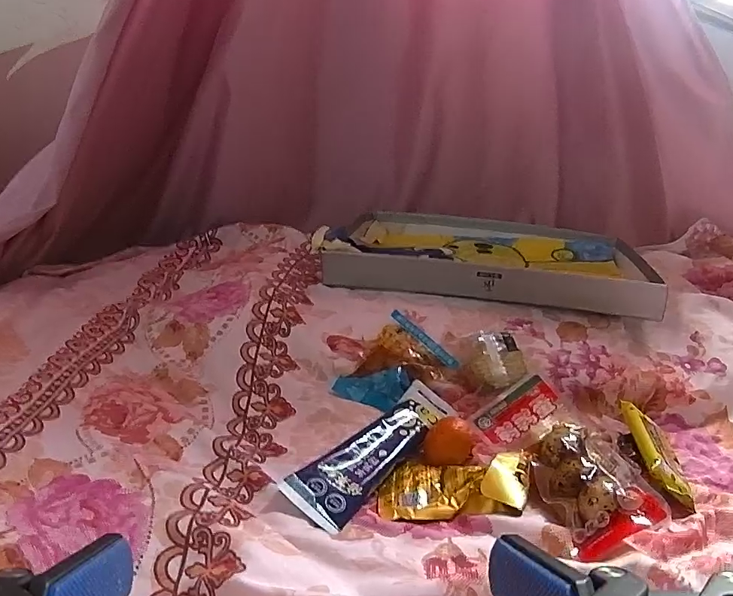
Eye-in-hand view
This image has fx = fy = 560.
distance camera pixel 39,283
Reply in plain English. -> It's 0.58 m away.
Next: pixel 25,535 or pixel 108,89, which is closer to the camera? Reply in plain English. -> The nearer one is pixel 25,535.
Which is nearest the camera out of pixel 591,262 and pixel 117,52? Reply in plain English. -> Should be pixel 117,52.
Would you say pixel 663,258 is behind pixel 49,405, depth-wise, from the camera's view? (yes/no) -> Yes
